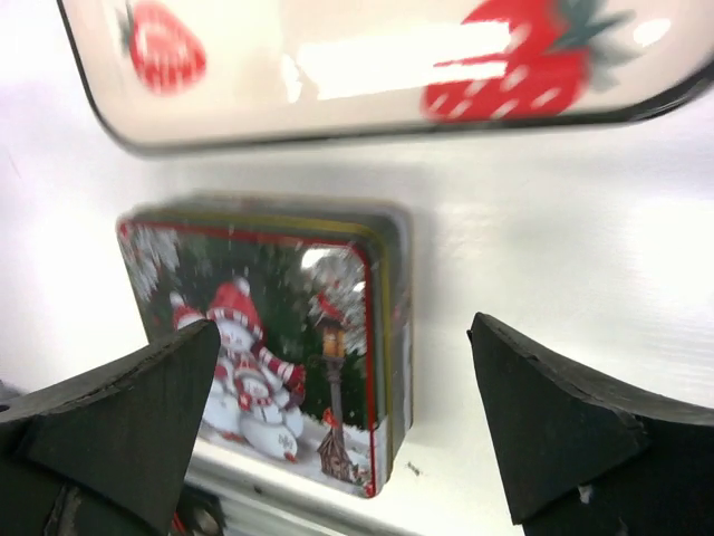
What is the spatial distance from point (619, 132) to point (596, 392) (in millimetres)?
150

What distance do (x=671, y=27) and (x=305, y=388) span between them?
22.6 centimetres

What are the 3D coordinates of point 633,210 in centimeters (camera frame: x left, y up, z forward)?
(-12.4, 2.8, 19.8)

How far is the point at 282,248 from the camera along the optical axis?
20.7cm

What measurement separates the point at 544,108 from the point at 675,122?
5.1 cm

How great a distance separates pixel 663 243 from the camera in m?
0.20

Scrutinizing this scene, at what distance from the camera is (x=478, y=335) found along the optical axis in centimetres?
14.5

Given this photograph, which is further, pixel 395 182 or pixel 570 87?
pixel 395 182

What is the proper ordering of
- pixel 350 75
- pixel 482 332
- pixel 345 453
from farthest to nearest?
pixel 345 453 > pixel 350 75 > pixel 482 332

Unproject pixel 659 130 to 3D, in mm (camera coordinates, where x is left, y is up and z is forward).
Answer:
(-126, 59, 182)

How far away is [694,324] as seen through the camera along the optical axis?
0.677 ft

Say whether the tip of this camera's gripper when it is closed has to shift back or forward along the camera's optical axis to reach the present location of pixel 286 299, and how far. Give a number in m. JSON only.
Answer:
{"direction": "forward", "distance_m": 0.069}

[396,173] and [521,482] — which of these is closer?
[521,482]

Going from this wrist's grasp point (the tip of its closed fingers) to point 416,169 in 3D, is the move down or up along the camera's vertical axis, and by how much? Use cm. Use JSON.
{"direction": "up", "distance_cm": 7.2}

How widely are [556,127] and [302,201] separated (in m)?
0.14

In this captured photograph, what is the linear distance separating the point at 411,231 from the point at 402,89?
0.07m

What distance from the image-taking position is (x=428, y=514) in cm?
33.0

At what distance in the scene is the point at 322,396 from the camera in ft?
0.77

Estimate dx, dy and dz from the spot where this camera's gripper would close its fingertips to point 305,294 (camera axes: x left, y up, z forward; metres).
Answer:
(0.021, 0.008, 0.063)

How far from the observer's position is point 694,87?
167 mm

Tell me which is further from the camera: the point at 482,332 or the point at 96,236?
the point at 96,236

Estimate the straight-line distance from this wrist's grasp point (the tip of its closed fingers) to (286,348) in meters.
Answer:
0.09

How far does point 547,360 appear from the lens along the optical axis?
0.335 feet

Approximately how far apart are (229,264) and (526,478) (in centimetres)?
16.9

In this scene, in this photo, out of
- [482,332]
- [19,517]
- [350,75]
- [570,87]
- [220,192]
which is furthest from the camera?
[220,192]

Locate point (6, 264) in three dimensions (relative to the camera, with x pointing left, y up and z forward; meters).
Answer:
(0.340, 0.007, 0.420)

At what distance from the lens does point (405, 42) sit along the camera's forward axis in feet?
0.67
